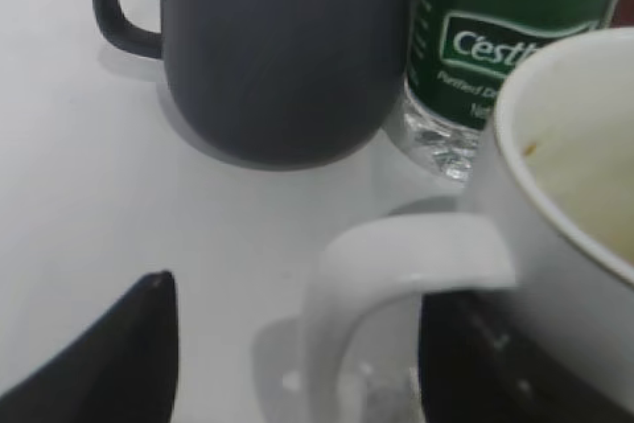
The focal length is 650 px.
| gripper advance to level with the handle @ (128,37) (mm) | 159 |
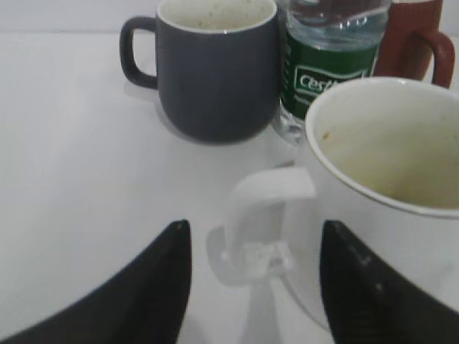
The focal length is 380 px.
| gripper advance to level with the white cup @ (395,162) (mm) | 78 |
